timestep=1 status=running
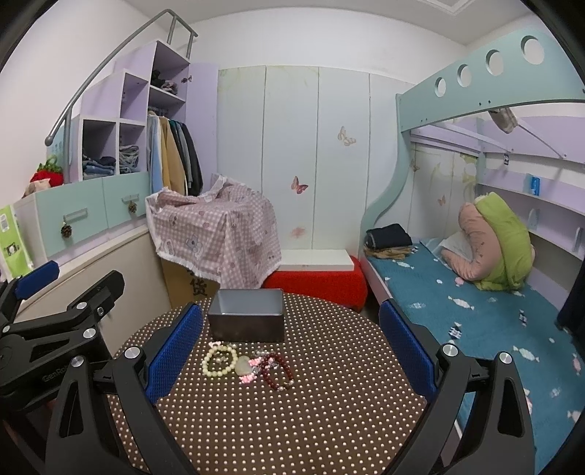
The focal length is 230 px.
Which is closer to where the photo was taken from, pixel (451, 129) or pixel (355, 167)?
Pixel (451, 129)

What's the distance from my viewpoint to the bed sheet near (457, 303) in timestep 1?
91.5 cm

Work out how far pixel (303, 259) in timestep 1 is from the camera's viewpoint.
161.3 cm

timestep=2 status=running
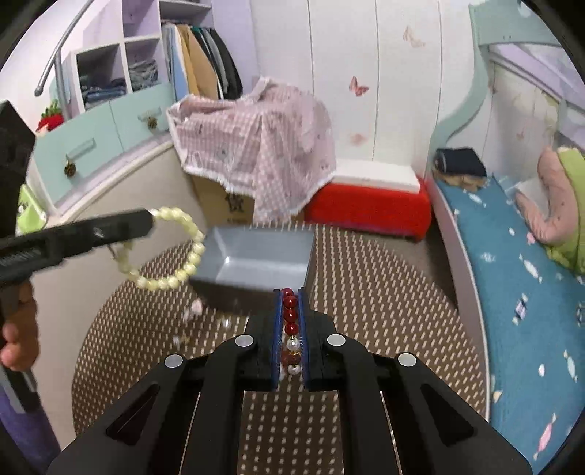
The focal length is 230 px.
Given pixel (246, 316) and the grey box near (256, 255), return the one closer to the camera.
Pixel (246, 316)

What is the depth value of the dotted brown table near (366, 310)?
26.1 cm

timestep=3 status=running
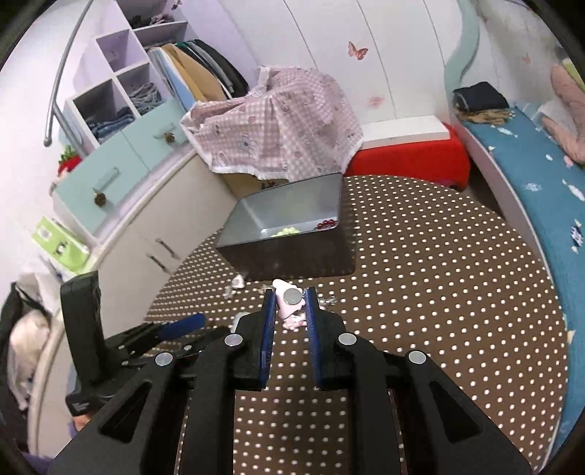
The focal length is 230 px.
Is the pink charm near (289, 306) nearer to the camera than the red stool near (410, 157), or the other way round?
The pink charm

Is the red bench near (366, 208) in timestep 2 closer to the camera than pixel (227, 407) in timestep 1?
No

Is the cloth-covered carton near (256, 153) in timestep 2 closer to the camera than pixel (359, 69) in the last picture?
Yes

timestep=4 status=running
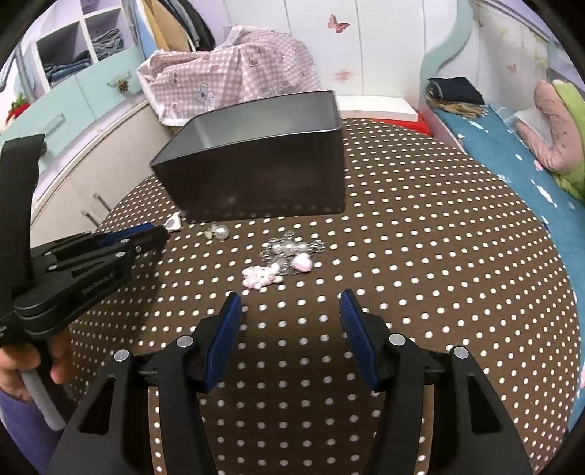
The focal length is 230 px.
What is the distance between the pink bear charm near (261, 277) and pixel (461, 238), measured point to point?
14.8 cm

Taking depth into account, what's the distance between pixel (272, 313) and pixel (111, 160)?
81.5 cm

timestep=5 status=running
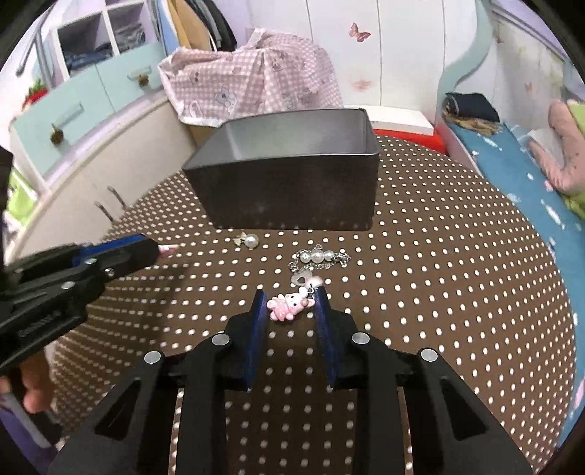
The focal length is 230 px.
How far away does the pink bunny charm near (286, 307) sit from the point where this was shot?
12.9 cm

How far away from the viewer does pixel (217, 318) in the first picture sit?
38.8 cm

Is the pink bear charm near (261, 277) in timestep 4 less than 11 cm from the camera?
No

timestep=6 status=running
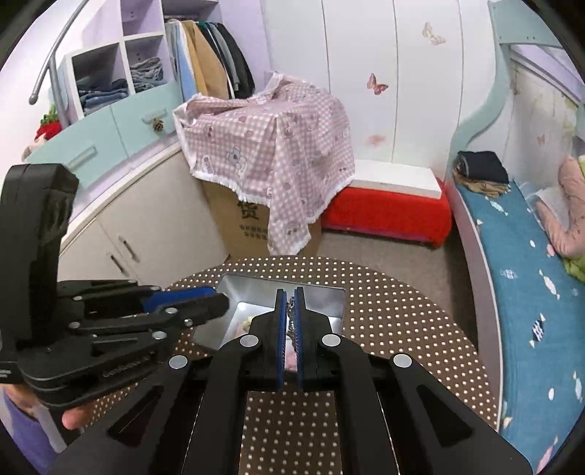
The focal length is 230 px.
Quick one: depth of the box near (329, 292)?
23.3 cm

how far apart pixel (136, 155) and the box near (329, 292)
91.2 cm

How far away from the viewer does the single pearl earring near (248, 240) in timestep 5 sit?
17.8 cm

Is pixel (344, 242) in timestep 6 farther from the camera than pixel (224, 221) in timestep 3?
Yes

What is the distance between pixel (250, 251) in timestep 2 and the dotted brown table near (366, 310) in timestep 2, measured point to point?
18.0 cm

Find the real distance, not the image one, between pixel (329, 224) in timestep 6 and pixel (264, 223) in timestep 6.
49.3 cm

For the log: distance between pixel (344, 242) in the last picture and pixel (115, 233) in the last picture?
119.5 cm

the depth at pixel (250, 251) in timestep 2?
32.5 cm

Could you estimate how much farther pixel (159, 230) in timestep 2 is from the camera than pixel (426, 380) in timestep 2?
82.5 cm

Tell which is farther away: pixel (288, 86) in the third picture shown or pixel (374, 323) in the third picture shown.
Pixel (288, 86) in the third picture shown

